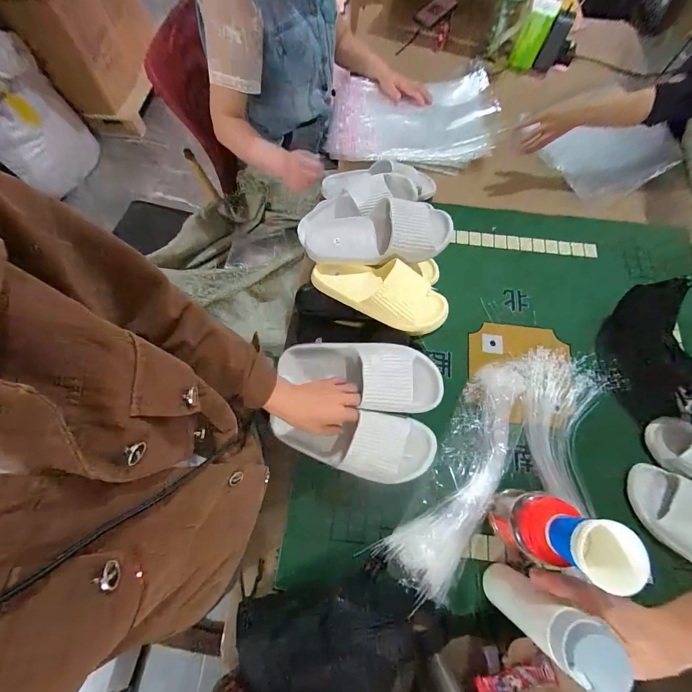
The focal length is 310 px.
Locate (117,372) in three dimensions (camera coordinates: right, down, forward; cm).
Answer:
(-15.2, 1.8, 20.8)

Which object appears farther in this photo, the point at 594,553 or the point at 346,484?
the point at 346,484

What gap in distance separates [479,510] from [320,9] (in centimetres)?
125.4

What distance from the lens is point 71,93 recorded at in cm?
179.7

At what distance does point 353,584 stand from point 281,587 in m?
0.120

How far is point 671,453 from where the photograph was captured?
581 millimetres

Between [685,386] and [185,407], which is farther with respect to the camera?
[685,386]

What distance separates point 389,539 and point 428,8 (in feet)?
5.963

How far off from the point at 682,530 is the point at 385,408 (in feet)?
1.803

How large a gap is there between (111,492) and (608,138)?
4.027 feet

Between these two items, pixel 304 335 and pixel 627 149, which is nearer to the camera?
pixel 304 335

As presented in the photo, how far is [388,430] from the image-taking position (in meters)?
0.542

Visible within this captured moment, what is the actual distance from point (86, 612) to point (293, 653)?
0.433 metres

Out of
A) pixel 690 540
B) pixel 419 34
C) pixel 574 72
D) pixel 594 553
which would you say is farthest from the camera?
pixel 419 34

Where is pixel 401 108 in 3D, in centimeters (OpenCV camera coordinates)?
(17.7, -76.0, 100.2)

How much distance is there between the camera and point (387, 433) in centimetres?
54.3

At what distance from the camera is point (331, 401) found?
0.470 m

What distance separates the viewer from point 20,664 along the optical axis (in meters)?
0.155

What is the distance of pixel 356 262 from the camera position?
59.5 centimetres

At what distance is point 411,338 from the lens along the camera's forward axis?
0.683 meters

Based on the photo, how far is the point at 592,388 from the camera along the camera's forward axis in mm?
655

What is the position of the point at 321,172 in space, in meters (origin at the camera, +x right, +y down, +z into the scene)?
(-0.070, -0.489, 0.882)

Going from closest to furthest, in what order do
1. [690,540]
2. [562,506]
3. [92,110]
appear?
1. [562,506]
2. [690,540]
3. [92,110]
